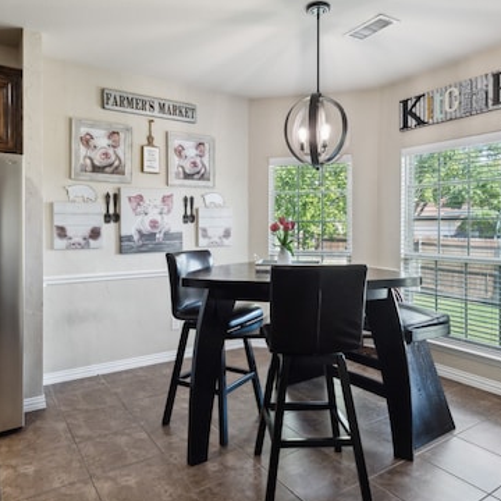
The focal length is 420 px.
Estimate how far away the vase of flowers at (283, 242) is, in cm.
279.1
